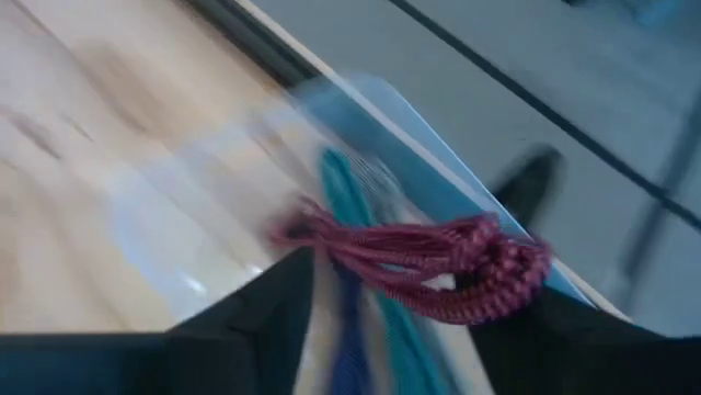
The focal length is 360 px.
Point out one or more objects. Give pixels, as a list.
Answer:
- coiled maroon braided cable (439,258)
- coil (362,247)

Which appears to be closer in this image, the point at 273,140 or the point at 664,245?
the point at 273,140

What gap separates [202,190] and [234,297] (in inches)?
6.87

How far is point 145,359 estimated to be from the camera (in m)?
0.036

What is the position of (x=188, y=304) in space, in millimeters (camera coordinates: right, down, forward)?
(-90, 58, 196)

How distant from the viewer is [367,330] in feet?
0.656

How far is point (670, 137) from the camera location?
1.732 metres

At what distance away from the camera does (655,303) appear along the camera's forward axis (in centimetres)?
127.0

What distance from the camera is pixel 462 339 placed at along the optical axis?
7.89 inches

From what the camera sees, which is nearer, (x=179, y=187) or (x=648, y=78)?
(x=179, y=187)

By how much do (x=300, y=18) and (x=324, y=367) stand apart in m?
1.745

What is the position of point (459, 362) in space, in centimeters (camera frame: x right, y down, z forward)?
(5.9, 8.9, 19.4)

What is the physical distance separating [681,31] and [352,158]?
3.086 metres

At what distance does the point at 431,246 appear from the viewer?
0.306 feet

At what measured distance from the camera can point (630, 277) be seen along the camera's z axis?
4.286 ft

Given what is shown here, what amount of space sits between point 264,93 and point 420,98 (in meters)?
1.373

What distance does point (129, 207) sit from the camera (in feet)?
0.702
